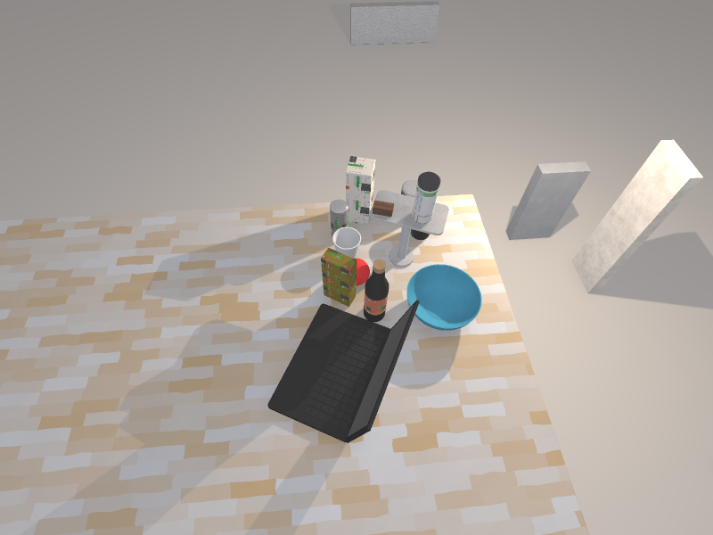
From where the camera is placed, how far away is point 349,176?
1.20 m

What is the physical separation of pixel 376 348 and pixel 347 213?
1.294 feet

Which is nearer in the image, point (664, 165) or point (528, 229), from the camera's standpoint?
point (664, 165)

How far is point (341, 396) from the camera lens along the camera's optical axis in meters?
1.03

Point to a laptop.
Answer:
[340,372]

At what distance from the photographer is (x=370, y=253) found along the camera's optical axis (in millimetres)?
1295

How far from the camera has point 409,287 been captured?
1.16 metres

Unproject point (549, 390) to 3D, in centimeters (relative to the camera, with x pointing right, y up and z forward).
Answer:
(91.9, -58.4, 203.6)

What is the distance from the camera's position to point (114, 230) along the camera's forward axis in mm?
1327

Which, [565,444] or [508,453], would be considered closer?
[508,453]

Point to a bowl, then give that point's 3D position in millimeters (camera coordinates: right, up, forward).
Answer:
[444,297], at (248, -84, 1207)

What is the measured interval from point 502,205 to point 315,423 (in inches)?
84.12

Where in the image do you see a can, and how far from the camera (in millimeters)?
[339, 215], 1220 millimeters

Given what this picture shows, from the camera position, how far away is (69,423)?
99.8 centimetres

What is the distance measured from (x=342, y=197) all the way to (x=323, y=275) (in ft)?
5.48

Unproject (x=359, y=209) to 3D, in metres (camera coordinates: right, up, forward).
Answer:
(0.010, 0.176, 1.307)

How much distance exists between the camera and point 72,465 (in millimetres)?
946

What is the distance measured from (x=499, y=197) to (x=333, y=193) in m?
1.07

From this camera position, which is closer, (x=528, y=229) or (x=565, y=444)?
(x=565, y=444)

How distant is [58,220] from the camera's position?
4.415ft
